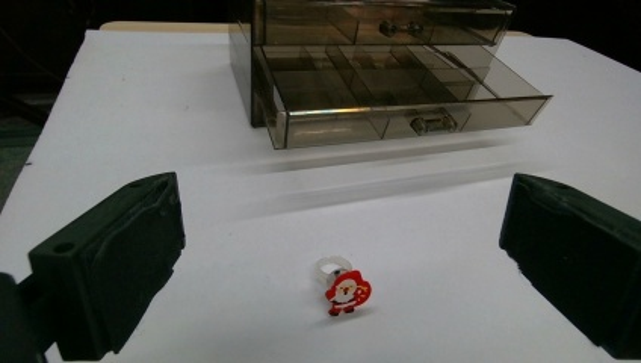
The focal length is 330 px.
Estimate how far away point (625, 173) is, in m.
0.313
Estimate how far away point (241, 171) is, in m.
0.240
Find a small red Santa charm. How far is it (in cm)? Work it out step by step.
Pixel: (348, 292)
Edge pixels: (325, 294), (370, 286)
Size in the image = √((370 − 325)² + (294 − 286)²) = 46 px
True size ≈ 2.4 cm
Distance = focal length × true size ÷ size in the image = 330 × 2.4 ÷ 46 = 17.2 cm
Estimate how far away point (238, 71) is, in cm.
31.9
